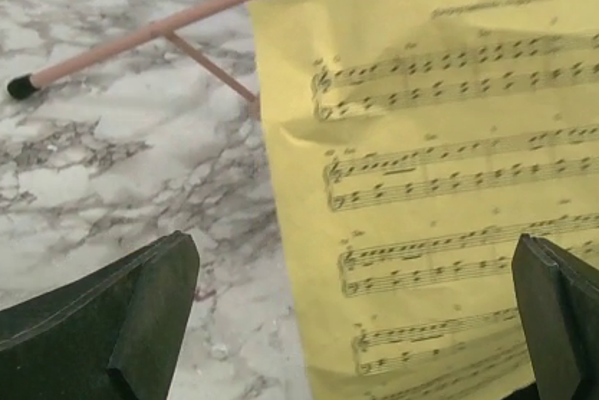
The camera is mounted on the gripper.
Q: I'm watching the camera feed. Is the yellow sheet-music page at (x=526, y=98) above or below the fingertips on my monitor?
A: above
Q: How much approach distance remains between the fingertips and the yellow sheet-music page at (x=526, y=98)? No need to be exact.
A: 9 cm
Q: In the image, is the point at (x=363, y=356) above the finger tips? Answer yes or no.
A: no
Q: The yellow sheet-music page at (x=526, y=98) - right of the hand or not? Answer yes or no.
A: yes
